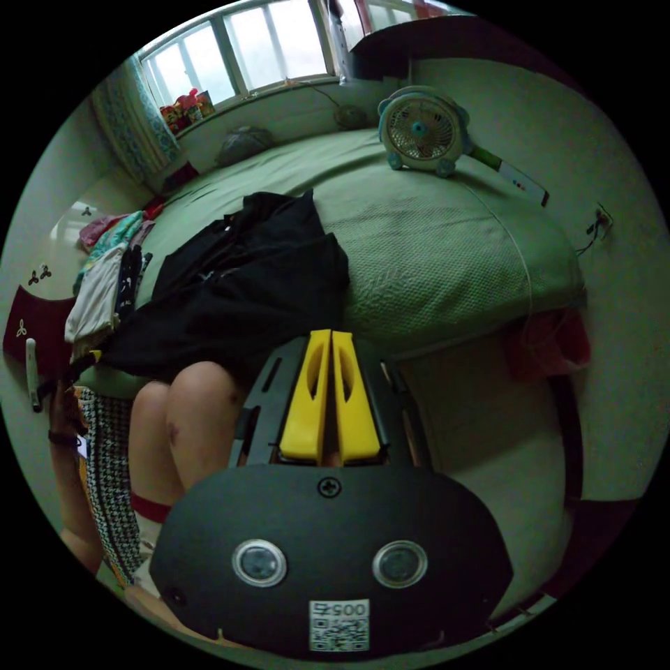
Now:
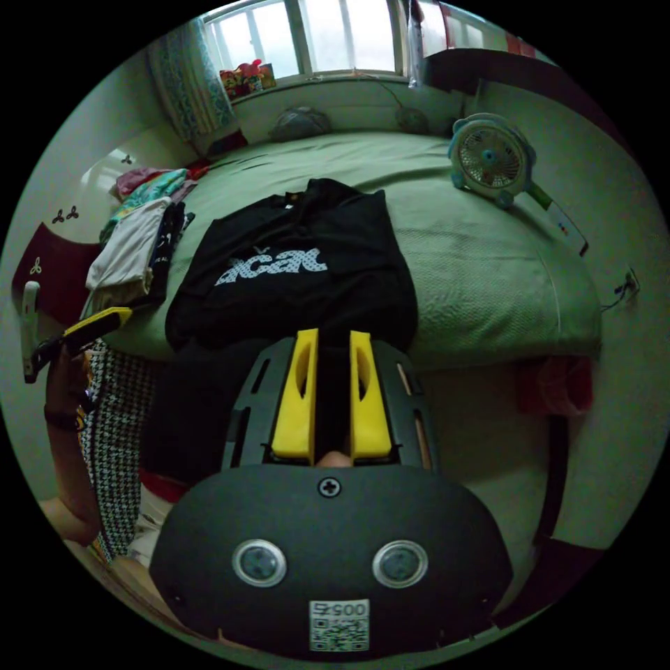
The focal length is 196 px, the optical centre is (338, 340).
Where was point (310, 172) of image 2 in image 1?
[249, 190]
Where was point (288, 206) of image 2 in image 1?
[227, 228]
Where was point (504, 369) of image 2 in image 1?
[488, 341]
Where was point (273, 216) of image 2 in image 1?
[214, 240]
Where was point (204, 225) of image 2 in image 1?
[158, 263]
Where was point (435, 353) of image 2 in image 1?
[384, 340]
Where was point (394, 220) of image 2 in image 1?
[324, 215]
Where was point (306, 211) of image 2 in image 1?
[241, 229]
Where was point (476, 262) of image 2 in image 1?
[417, 235]
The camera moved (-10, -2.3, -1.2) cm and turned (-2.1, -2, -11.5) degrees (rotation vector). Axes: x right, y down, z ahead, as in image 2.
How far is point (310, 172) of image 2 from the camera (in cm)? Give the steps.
Same point in image 1: (249, 190)
Lens distortion: too large to triangulate
Estimated depth ≈ 63.5 cm
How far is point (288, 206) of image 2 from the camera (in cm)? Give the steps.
Same point in image 1: (227, 228)
Lens distortion: too large to triangulate
Estimated depth ≈ 52.6 cm
